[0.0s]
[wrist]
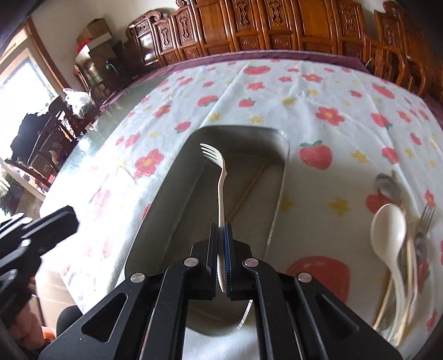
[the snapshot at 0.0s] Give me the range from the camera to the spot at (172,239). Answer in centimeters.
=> 19.9cm, roughly.
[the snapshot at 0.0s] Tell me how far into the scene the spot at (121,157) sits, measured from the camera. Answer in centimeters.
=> The spot at (121,157) sits about 33.6cm away.
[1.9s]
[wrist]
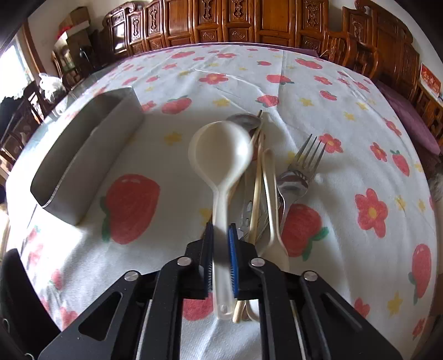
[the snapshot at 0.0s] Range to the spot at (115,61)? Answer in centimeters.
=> Roughly 112.1cm.
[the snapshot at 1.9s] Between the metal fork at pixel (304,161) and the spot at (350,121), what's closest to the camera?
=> That would be the metal fork at pixel (304,161).
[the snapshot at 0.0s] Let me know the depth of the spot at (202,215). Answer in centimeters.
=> I'd say 20.6cm.
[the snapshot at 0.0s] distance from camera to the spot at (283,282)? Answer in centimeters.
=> 7.2cm or so.
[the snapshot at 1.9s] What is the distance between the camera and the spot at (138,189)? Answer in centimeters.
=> Depth: 16.8cm.
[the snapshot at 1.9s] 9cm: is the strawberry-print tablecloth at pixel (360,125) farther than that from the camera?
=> yes
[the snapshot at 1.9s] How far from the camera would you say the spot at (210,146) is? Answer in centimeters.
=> It's about 15.2cm away.
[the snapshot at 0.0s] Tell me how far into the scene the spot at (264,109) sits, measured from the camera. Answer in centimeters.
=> Estimated at 28.5cm.
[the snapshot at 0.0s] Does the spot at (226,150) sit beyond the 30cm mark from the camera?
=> no
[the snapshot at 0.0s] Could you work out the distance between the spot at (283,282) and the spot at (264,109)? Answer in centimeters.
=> About 29.0cm.
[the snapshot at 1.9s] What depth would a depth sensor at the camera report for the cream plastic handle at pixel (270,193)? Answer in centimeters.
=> Somewhere near 14.5cm.
